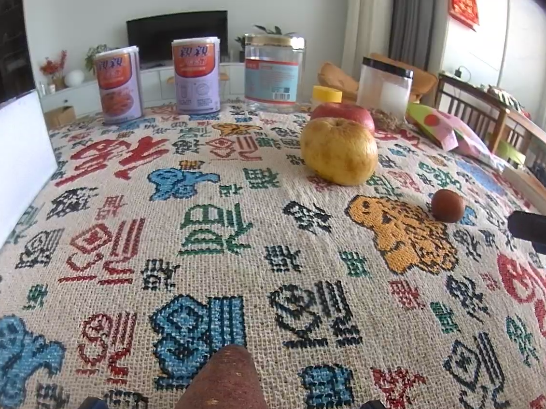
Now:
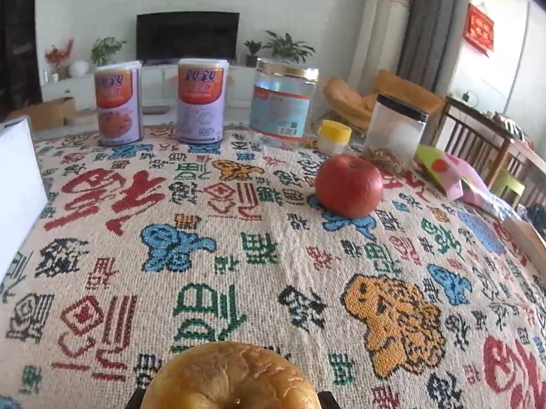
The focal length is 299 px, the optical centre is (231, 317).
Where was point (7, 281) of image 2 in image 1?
[18, 228]
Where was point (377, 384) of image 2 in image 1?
[393, 278]
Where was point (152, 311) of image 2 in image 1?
[159, 227]
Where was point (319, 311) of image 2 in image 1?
[324, 220]
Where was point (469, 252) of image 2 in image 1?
[470, 189]
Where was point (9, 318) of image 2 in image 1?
[19, 253]
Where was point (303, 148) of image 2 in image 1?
[298, 113]
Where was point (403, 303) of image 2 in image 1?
[408, 218]
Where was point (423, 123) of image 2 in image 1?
[408, 79]
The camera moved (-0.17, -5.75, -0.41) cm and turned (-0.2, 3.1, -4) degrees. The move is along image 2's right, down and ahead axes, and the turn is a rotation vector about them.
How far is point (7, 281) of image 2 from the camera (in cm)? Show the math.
In image 1: (18, 228)
Lens distortion: too large to triangulate
Depth ≈ 18.6 cm
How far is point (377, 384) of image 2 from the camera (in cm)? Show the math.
In image 1: (393, 278)
Lens distortion: too large to triangulate
Depth ≈ 16.3 cm
